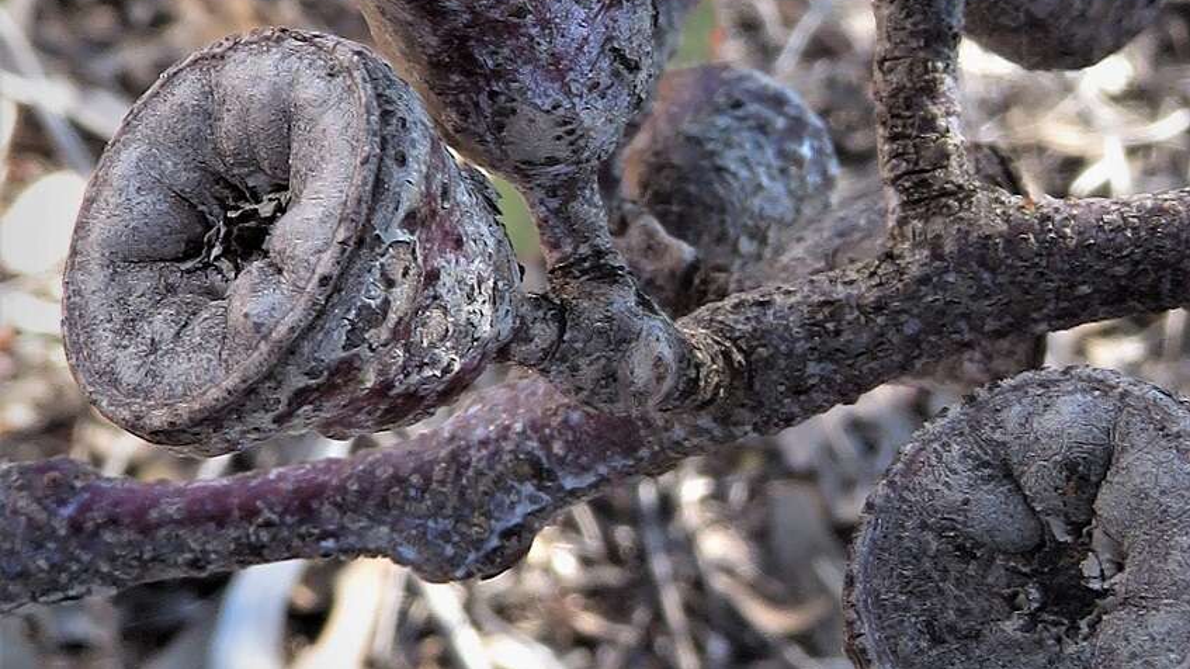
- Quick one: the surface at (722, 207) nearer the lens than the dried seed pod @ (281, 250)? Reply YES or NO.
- NO
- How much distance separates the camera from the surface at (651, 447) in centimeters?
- 10 centimetres
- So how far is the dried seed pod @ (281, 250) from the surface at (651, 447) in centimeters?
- 2 centimetres
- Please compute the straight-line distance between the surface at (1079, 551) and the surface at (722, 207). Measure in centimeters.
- 3 centimetres
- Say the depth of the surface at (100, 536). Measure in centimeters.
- 10 centimetres
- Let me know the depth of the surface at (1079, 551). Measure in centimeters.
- 9 centimetres
